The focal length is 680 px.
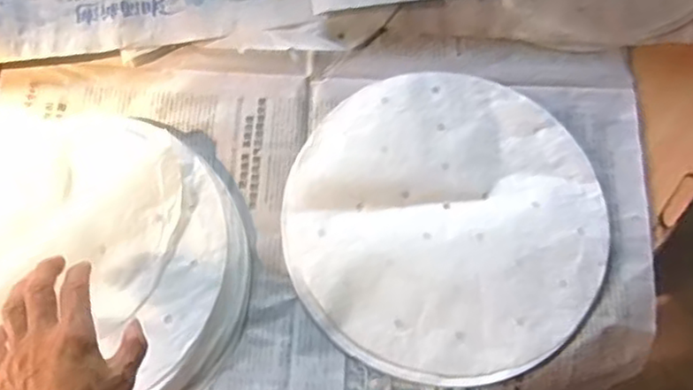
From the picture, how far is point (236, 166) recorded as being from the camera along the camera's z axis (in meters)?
0.564

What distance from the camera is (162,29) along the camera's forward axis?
59.2cm

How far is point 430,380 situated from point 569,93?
0.898 ft

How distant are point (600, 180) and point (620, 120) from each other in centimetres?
5.8

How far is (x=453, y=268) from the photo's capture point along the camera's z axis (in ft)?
1.736

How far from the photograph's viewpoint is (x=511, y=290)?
52.7cm

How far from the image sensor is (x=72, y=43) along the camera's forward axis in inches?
22.62

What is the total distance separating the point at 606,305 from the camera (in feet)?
1.756

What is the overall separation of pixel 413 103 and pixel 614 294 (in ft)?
0.713

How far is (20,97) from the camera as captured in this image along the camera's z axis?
557mm

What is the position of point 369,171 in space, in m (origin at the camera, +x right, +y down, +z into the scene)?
(0.019, -0.020, 0.553)

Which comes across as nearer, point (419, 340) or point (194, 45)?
point (419, 340)

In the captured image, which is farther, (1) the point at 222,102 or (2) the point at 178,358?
(1) the point at 222,102

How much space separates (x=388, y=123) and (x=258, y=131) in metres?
0.110

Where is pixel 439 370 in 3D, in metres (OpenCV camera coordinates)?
(0.067, 0.128, 0.507)

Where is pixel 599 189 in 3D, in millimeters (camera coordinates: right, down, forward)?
(204, -5, 565)

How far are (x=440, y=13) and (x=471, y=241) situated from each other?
214mm

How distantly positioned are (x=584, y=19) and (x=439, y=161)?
190 millimetres

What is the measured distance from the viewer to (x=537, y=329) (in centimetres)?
51.8

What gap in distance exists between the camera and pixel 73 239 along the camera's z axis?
0.520 meters
